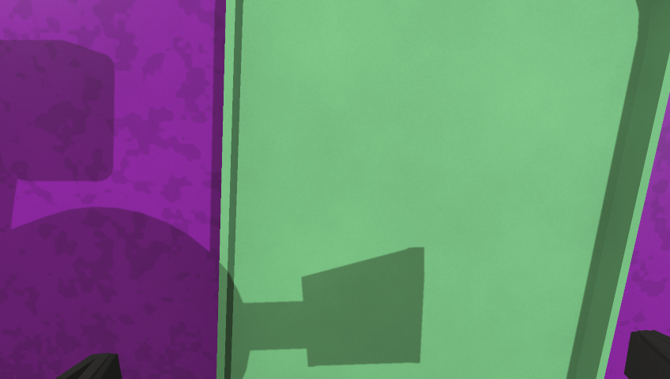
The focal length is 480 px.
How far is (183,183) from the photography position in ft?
0.605

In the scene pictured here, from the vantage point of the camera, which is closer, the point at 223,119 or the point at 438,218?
the point at 223,119

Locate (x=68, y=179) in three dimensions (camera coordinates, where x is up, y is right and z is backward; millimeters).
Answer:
(4, -102, -184)

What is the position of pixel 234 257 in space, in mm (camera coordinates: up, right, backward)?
(-26, -39, -187)

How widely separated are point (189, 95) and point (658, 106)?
16.4cm

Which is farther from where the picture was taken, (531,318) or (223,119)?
(531,318)

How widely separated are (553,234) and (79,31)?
191 mm

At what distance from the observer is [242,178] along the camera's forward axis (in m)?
0.181

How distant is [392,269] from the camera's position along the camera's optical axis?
0.189m

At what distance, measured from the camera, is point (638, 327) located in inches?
7.82

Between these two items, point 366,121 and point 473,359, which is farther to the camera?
point 473,359

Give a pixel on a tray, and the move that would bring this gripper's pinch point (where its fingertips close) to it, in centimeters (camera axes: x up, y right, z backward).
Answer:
(433, 184), offset (3.8, 2.8, -8.1)

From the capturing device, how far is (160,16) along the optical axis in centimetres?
17.1

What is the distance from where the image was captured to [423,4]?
16.7 centimetres

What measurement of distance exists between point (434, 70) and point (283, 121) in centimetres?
5.8

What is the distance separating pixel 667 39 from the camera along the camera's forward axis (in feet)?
0.525

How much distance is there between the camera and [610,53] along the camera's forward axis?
0.561 feet

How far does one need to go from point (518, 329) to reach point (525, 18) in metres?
0.120
